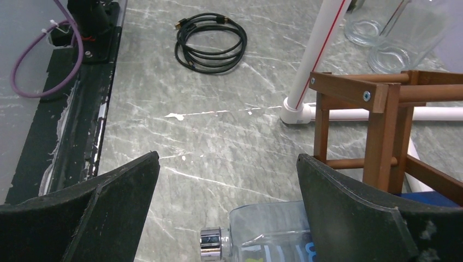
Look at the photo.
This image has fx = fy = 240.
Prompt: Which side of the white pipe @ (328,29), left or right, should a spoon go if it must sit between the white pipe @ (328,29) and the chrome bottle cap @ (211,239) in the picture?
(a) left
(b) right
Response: a

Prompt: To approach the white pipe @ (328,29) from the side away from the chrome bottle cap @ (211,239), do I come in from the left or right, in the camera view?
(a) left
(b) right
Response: b

